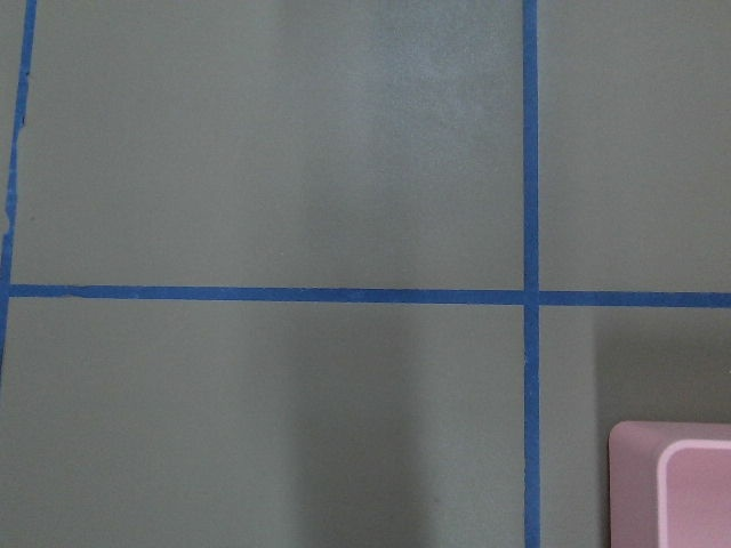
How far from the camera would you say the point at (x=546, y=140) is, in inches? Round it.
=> About 15 inches from the camera.
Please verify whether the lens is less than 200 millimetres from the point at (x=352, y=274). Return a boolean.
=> false
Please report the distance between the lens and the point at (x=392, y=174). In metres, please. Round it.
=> The camera is 0.39 metres from the point at (x=392, y=174).
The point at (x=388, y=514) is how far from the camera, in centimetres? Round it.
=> The depth is 36 centimetres.
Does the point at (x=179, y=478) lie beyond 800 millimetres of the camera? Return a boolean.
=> false
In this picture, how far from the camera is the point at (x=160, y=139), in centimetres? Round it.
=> I'd say 41 centimetres.
